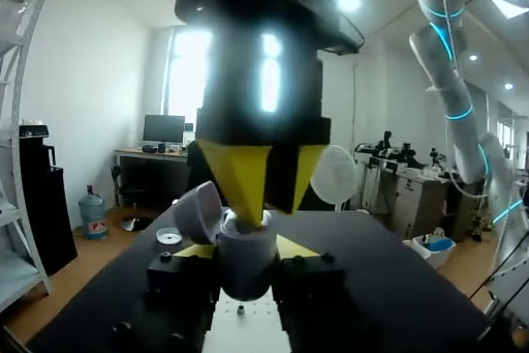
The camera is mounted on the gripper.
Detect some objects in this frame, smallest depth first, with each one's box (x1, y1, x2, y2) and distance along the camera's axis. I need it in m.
- white round fan: [310, 145, 359, 205], 1.213 m
- blue water jug: [79, 185, 107, 239], 1.468 m
- black office chair: [111, 165, 146, 208], 1.822 m
- wooden desk: [115, 148, 187, 163], 2.084 m
- computer monitor: [143, 115, 185, 143], 2.532 m

